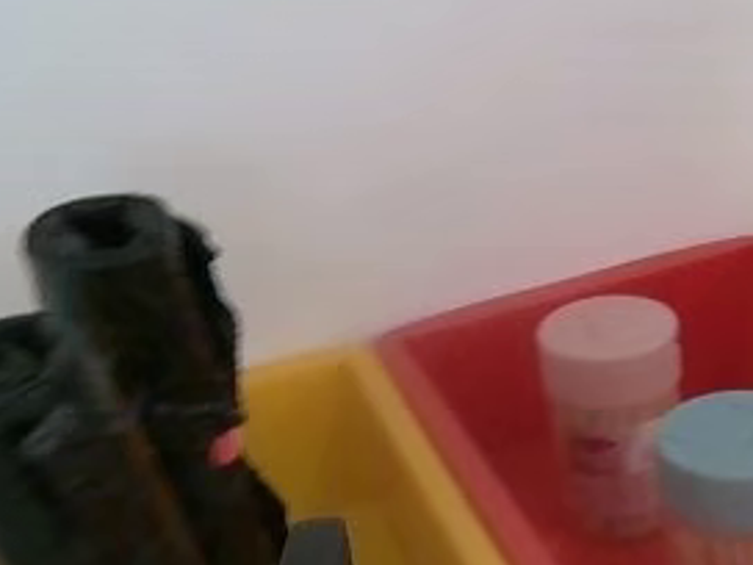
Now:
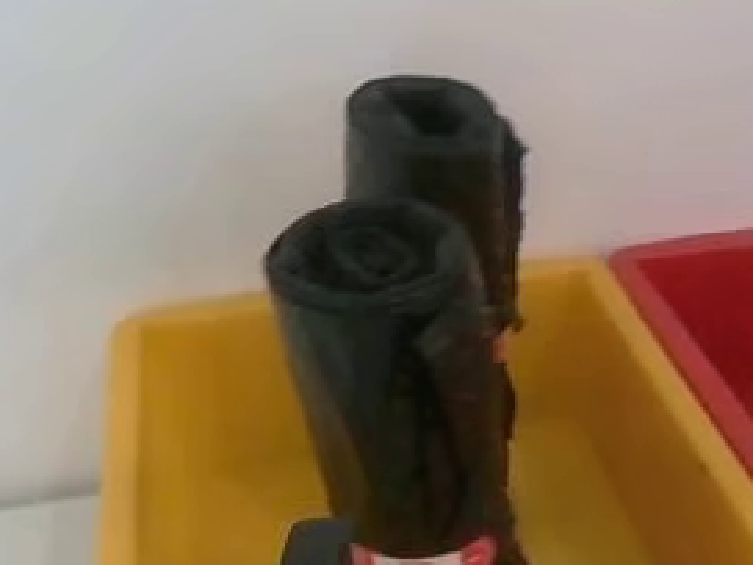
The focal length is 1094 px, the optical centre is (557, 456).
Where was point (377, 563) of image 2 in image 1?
out of view
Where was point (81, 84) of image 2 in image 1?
out of view
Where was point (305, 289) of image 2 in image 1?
out of view
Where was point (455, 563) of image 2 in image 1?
out of view
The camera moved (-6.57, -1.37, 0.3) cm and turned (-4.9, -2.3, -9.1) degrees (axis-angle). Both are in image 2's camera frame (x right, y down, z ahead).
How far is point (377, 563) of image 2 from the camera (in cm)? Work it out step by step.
Match in image 1: out of view, so can't triangulate
Depth: about 25.5 cm
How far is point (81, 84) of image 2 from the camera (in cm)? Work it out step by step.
Match in image 1: out of view, so can't triangulate
Depth: about 33.3 cm
